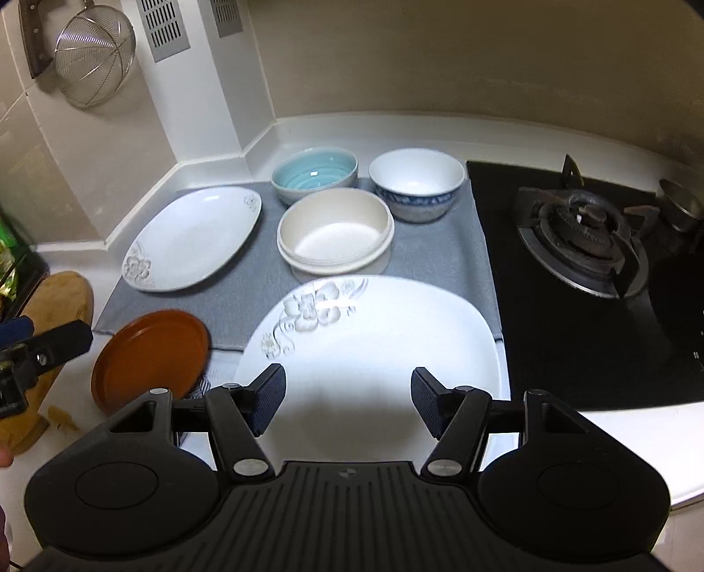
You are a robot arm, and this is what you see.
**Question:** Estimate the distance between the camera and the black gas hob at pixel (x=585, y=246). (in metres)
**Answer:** 0.305

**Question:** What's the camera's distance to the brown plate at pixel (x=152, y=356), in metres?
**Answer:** 0.322

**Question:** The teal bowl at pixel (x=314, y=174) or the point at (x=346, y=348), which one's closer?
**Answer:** point at (x=346, y=348)

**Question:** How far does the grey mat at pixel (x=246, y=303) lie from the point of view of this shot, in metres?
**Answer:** 0.359

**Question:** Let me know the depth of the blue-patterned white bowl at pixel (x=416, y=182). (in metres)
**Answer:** 0.417

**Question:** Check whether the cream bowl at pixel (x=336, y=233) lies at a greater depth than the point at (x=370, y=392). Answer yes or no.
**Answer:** Yes

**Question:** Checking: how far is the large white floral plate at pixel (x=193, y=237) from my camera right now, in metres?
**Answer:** 0.449

